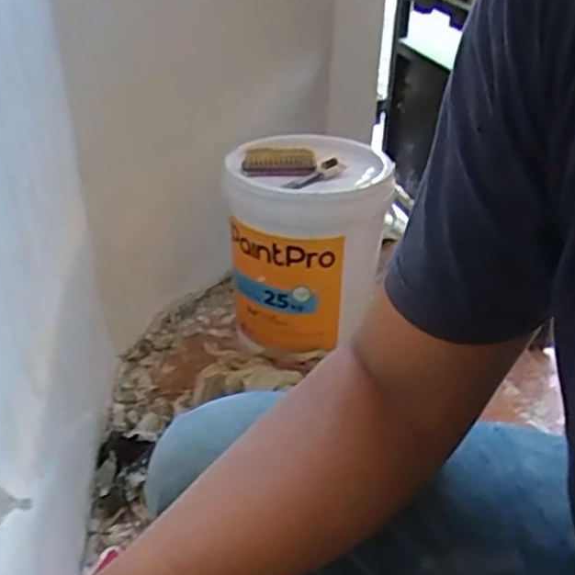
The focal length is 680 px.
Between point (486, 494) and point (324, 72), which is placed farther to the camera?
point (324, 72)

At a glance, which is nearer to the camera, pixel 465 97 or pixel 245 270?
pixel 465 97

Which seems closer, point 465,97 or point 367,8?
point 465,97

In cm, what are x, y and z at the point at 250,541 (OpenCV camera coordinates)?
(-1.8, 12.4, 32.9)

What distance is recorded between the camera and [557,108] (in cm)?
26.1

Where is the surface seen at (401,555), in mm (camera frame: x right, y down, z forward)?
(69, 161, 401)

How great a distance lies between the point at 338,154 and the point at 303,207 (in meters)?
0.157

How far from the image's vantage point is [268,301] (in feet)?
4.053

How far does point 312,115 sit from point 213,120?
0.312 m

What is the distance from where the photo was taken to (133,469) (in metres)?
1.021

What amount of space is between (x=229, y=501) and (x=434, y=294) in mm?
143

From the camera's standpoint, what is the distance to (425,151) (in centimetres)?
183.4

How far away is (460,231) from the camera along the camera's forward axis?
1.045 ft

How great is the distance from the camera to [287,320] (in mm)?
1234

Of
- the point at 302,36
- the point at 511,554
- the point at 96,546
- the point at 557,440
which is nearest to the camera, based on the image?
the point at 511,554

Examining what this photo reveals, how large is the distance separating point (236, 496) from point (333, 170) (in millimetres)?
908

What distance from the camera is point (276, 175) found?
1.164m

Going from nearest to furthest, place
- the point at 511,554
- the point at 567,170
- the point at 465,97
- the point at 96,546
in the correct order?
the point at 567,170
the point at 465,97
the point at 511,554
the point at 96,546

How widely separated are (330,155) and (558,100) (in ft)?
3.140

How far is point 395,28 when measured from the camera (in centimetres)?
172.2

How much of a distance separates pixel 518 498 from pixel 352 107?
4.935 ft

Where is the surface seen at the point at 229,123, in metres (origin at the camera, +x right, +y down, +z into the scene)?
(-0.131, -0.370, 1.553)

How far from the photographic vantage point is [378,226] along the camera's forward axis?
4.003ft
